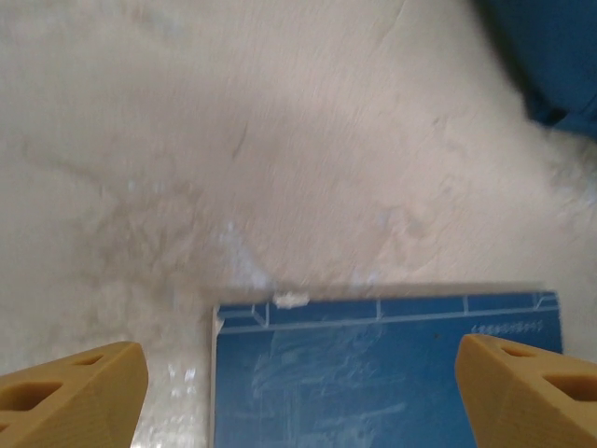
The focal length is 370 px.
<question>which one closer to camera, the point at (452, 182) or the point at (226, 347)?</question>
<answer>point at (226, 347)</answer>
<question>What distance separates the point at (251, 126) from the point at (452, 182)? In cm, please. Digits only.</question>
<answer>10.7</answer>
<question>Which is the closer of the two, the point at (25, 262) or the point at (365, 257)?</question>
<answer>point at (25, 262)</answer>
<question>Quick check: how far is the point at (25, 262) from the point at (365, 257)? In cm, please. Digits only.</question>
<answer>12.8</answer>
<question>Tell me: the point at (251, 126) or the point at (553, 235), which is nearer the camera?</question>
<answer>point at (251, 126)</answer>
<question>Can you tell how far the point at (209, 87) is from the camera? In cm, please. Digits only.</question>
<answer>14.3</answer>
